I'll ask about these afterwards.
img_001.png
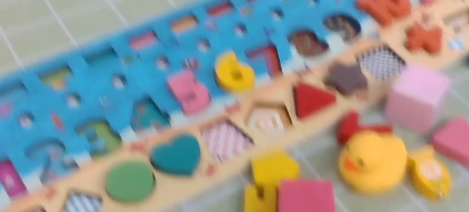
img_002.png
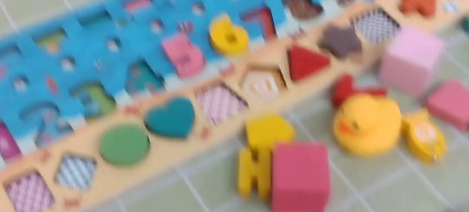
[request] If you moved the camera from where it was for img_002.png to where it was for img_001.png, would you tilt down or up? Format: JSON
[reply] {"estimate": "up"}
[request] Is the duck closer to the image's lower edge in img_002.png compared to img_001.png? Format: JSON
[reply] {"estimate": "no"}
